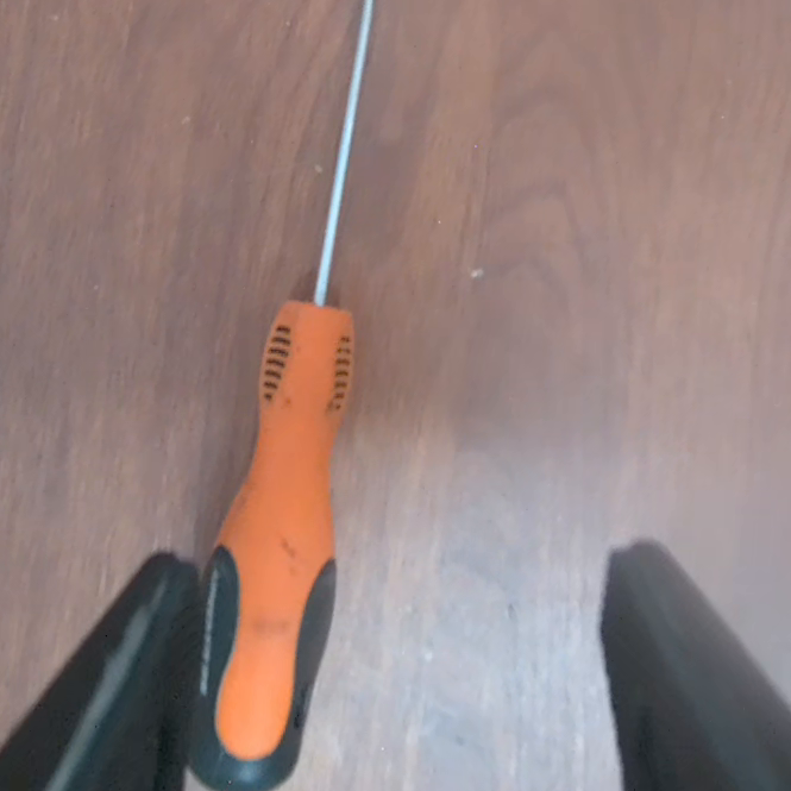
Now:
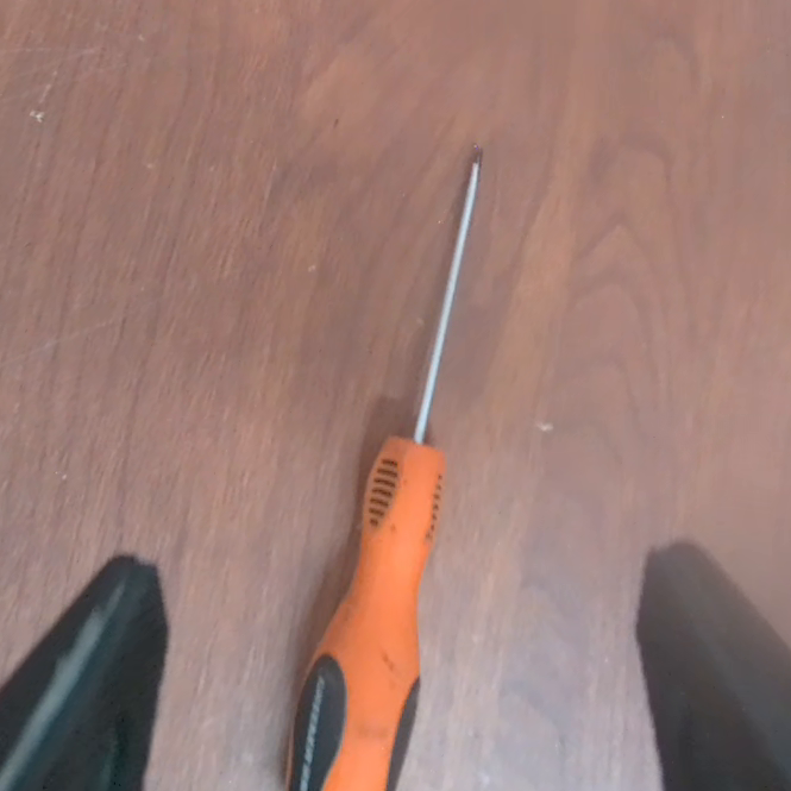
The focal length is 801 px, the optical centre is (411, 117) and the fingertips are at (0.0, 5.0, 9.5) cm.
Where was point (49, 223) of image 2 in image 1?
out of view
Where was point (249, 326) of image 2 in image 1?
[118, 193]
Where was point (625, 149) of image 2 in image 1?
out of view
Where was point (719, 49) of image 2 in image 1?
out of view
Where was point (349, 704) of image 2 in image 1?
[242, 597]
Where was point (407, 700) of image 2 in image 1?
[315, 585]
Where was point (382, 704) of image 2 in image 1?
[282, 593]
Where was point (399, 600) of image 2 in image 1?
[300, 478]
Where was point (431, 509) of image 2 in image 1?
[334, 376]
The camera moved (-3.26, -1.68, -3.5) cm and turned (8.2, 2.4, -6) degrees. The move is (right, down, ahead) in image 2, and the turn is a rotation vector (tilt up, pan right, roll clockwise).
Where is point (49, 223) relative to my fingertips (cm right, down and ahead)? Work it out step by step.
In image 1: out of view, so can't triangulate
Depth by eye ≈ 20.4 cm
Right of the camera ≈ -9.2 cm
Down from the camera ≈ 2.5 cm
Offset = (right, down, depth) − fingertips = (-9.2, 2.5, 20.4) − (0.0, 5.0, 9.5) = (-9.2, -2.5, 10.9) cm
Between the fingers? no
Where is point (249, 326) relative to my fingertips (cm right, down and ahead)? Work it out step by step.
In image 1: (118, 193)
Lens distortion: small
With the camera's turn undone = (118, 193) rotated by (-8.2, -2.4, 6) degrees = (60, 279)
Parallax in x = 60 − 249 = -189 px
Pixels from centre = 60 − 411 = -351 px
Depth = (focal length × move right − pixels from centre × move ahead) ÷ parallax = (801 × (-3.26) − (-351) × (-3.5)) ÷ (-189) = (-2611.26 − 1228.5) ÷ (-189) = -3839.76 ÷ (-189) = 20.3 cm
Right of the camera ≈ -4.1 cm
Down from the camera ≈ 4.9 cm
Offset = (right, down, depth) − fingertips = (-4.1, 4.9, 20.3) − (0.0, 5.0, 9.5) = (-4.1, -0.1, 10.8) cm
Between the fingers? no
